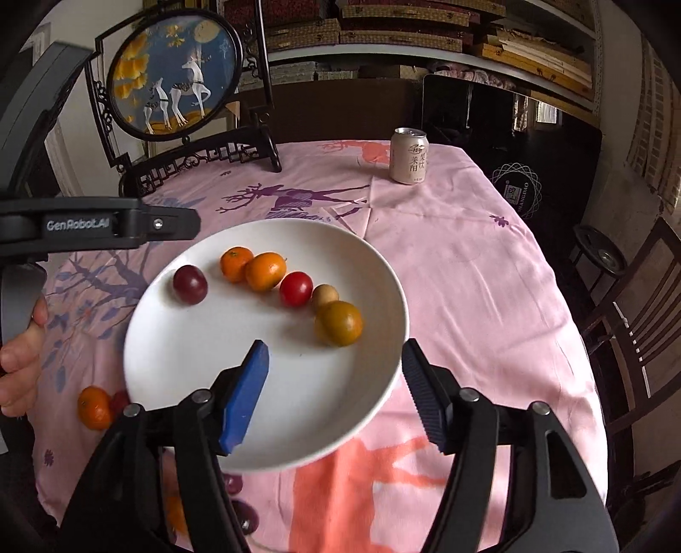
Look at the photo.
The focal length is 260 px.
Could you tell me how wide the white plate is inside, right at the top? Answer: 24.8 cm
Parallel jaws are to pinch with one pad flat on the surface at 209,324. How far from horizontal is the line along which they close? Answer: 87 deg
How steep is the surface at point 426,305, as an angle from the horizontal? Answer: 0 deg
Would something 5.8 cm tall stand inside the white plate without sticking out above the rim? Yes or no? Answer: no
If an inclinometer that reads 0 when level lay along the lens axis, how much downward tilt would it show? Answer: 46 deg
